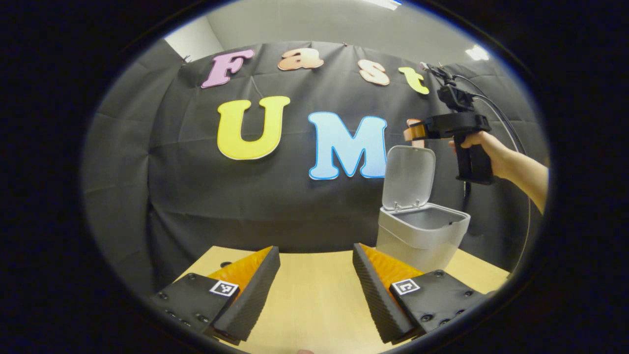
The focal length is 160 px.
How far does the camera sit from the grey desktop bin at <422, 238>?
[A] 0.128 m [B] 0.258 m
[B] 0.258 m
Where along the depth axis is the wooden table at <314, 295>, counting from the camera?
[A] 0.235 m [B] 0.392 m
[B] 0.392 m
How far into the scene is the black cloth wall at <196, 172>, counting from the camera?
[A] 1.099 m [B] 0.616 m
[B] 0.616 m
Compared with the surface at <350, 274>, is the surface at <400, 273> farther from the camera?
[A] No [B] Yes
[A] No
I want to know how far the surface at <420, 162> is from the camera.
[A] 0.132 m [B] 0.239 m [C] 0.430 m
[C] 0.430 m
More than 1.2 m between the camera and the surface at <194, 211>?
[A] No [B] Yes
[A] No
